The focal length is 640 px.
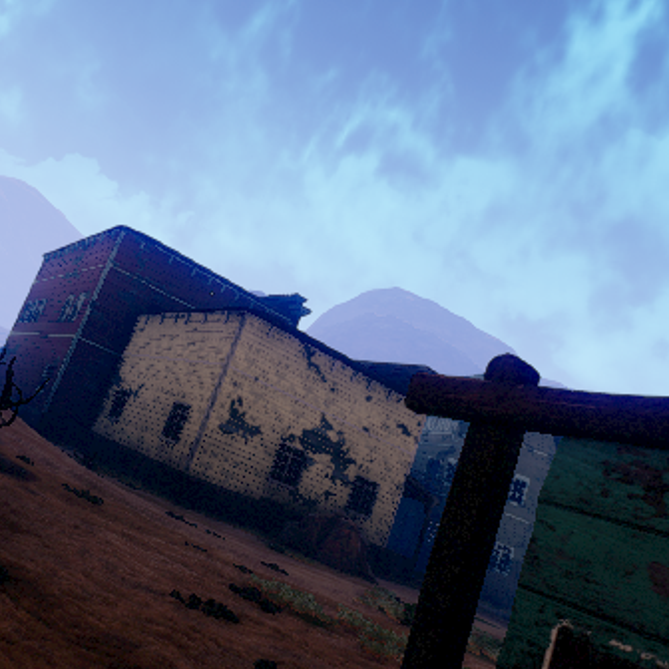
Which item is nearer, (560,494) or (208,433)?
(560,494)

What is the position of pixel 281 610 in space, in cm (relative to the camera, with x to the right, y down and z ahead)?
(-81, 397, 918)

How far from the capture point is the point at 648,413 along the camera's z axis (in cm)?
186

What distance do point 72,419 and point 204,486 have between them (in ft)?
37.7

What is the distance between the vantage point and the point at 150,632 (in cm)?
561

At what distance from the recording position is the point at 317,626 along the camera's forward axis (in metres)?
9.35

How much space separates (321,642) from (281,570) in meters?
5.59

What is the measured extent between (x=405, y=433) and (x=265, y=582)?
17.8 m

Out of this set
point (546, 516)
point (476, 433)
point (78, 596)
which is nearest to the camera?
point (546, 516)

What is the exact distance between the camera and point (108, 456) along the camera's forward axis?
2647 centimetres

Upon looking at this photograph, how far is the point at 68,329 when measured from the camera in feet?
102

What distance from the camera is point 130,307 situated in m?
31.5

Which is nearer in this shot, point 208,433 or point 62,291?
point 208,433

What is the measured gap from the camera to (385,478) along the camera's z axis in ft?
88.7

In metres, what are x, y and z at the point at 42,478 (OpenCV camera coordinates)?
(-5.73, 2.86, 11.72)

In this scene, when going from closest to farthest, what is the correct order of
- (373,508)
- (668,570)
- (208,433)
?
(668,570)
(208,433)
(373,508)

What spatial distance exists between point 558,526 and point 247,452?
21545 millimetres

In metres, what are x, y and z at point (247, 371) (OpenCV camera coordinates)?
(-3.21, 1.35, 22.74)

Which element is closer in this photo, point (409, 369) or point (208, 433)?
point (208, 433)

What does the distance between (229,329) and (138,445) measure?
6315 mm

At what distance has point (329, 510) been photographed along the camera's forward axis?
25.2 metres

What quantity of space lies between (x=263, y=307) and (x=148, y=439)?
14184mm

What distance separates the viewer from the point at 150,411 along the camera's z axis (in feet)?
82.2
